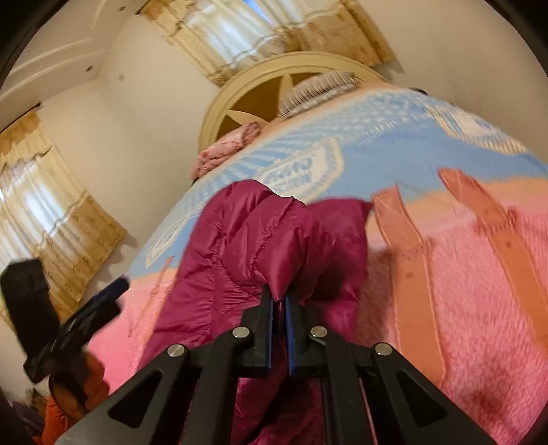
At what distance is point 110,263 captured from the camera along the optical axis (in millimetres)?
1342

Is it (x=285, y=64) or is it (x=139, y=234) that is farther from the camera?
(x=139, y=234)

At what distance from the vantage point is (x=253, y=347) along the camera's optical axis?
0.228 ft

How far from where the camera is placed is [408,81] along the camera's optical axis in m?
0.998

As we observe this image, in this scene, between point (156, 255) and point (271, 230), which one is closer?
point (271, 230)

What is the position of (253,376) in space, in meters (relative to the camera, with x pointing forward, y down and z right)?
(0.061, 0.049, -0.008)

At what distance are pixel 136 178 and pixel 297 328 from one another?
2.220m

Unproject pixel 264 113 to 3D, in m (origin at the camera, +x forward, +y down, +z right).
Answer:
(1.445, -0.953, -0.086)

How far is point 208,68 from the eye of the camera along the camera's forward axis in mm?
1238

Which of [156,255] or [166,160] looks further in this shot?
[166,160]

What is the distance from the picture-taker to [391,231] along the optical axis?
0.210 meters

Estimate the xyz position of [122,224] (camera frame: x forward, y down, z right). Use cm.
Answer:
(150.1, -9.7, -136.2)

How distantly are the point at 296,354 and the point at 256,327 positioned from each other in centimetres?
2.1

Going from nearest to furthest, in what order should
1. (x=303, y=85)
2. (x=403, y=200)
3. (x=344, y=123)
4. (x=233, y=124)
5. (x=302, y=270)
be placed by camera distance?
(x=302, y=270) < (x=403, y=200) < (x=344, y=123) < (x=303, y=85) < (x=233, y=124)

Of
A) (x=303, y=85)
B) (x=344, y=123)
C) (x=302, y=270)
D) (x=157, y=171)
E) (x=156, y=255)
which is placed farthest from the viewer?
(x=157, y=171)

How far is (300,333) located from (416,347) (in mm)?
114

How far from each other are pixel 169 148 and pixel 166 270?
1.862 meters

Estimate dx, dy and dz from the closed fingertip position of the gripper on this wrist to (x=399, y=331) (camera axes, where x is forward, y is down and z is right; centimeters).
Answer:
(0.4, 4.0, 9.7)

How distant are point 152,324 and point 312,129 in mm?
765

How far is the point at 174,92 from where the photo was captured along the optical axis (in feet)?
4.724

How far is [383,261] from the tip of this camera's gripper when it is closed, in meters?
0.124

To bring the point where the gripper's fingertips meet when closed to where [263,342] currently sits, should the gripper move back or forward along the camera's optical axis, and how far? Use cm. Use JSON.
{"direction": "back", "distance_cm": 6.0}

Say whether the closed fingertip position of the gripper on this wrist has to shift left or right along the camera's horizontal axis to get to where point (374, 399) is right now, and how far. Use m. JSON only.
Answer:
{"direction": "right", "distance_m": 0.032}

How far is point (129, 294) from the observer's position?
1.909ft

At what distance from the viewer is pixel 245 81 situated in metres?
1.275

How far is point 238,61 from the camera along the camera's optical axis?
119.8cm

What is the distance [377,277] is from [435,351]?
0.306ft
